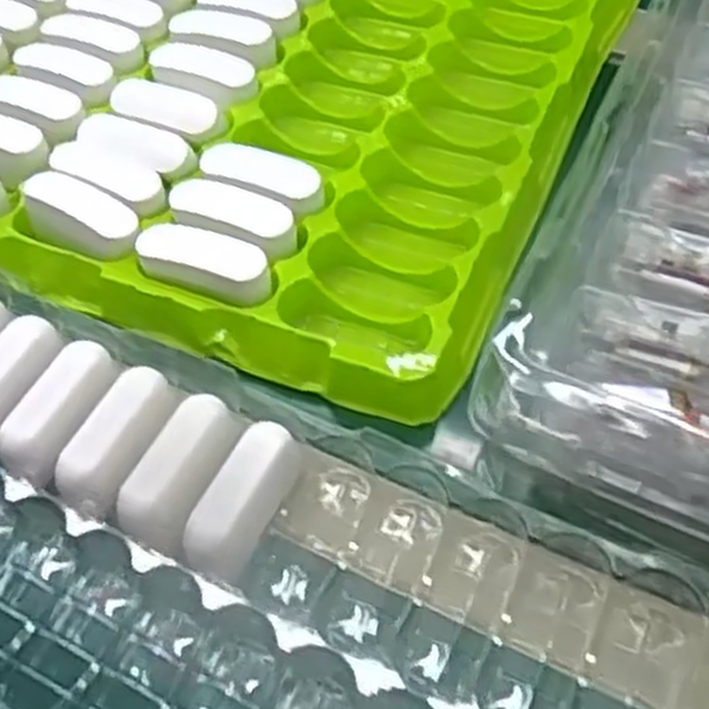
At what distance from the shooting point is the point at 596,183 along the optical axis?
437 millimetres

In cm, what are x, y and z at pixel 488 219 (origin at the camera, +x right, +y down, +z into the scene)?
(6.3, -6.4, 43.9)

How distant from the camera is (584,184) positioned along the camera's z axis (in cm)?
43.9

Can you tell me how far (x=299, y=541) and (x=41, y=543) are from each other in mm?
104

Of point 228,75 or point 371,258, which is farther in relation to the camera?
point 228,75

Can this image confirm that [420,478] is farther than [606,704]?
Yes

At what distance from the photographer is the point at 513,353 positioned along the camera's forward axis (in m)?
0.333

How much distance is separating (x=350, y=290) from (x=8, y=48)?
0.263m

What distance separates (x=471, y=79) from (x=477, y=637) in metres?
0.303

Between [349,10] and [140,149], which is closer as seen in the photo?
[140,149]

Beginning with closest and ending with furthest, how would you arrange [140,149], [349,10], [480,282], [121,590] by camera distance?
[121,590], [480,282], [140,149], [349,10]

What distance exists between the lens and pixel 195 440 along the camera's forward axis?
38.0 cm

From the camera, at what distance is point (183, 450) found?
378 mm

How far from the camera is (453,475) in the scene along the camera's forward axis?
36.8cm

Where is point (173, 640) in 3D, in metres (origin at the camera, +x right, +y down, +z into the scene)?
(-0.067, 0.105, 0.358)

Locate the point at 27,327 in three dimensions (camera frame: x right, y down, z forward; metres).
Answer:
(-0.147, -0.012, 0.418)

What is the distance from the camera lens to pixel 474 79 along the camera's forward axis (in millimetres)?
513

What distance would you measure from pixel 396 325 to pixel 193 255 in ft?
0.328

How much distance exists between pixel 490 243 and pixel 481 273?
18 millimetres

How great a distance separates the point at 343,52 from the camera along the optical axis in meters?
0.543

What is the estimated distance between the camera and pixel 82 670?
1.156 ft

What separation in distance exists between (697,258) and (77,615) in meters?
0.291

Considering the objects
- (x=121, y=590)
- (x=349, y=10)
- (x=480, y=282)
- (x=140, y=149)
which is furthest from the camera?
(x=349, y=10)
